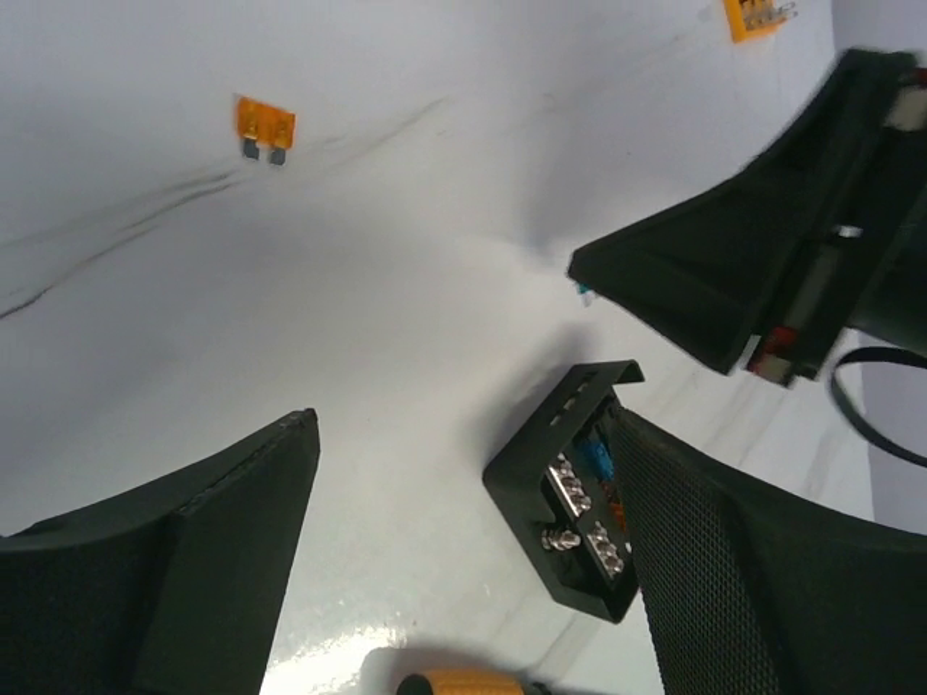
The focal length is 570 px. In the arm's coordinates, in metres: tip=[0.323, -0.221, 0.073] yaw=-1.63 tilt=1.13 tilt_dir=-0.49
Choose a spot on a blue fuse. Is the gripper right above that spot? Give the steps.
Blue fuse: at (594, 452)
Spot straight below the gripper: (323, 414)
Error right in the image ≈ 0.111 m
Error up in the image ≈ -0.017 m
Image right, in the arm's axes = (cos(yaw), sin(yaw)) = (cos(-1.63), sin(-1.63)) = (-0.059, -0.998)
Image up, in the arm's axes = (-sin(yaw), cos(yaw)) = (0.998, -0.059)
Move = error right · image right + error up · image up = 0.111 · (-0.059, -0.998) + (-0.017) · (0.998, -0.059) = (-0.024, -0.110) m
New position = tip + move = (0.323, -0.221) + (-0.024, -0.110) = (0.299, -0.331) m
Length of the move = √((-0.024)² + (-0.110)²) = 0.113 m
Lined up (within 0.02 m)? 0.113 ≥ 0.02, so no
